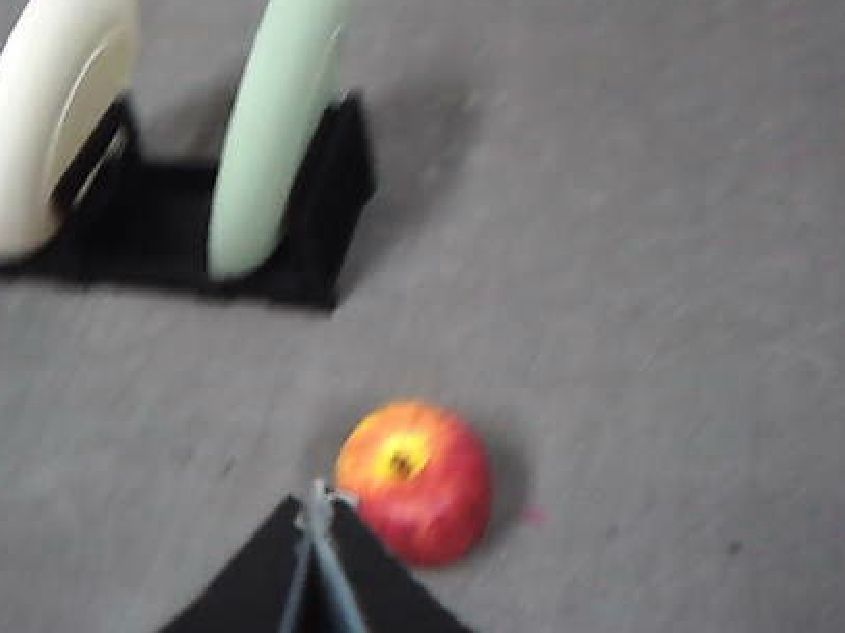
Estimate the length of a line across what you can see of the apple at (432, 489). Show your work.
Real size ≈ 7.4 cm
Edges: (362, 419), (481, 538)
Apparent size = √((481 - 362)² + (538 - 419)²) = 168 px
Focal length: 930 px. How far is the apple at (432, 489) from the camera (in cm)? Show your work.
Depth = focal length × real size / apparent size = 930 × 7.4 / 168 = 41.0 cm
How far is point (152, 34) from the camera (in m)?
0.804
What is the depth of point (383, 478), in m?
0.408
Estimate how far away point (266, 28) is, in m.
0.428
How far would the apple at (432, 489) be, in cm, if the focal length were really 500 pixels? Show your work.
Depth = focal length × real size / apparent size = 500 × 7.4 / 168 = 22.0 cm
